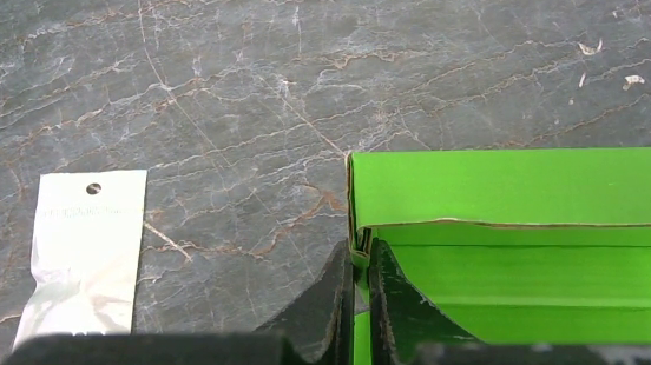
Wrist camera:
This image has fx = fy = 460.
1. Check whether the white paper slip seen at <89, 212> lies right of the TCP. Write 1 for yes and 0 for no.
0
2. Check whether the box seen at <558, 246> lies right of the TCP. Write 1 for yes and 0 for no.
1
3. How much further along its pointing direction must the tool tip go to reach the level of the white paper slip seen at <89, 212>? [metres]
0.042 metres ahead.
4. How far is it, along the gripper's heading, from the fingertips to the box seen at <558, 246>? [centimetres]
1.9 centimetres more.
